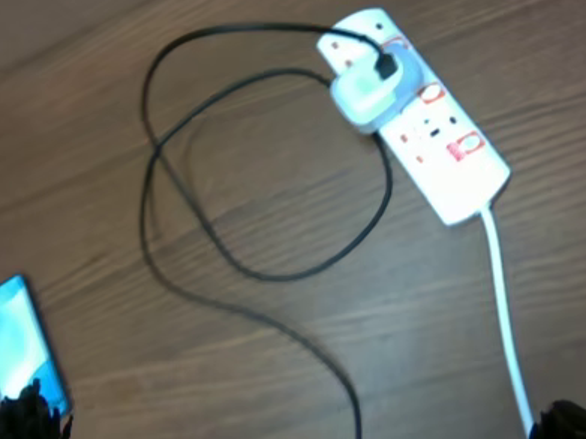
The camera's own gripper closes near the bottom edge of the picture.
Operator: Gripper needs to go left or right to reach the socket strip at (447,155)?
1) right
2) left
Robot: 1
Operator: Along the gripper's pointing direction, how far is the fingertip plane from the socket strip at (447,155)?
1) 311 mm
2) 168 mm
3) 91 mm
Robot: 1
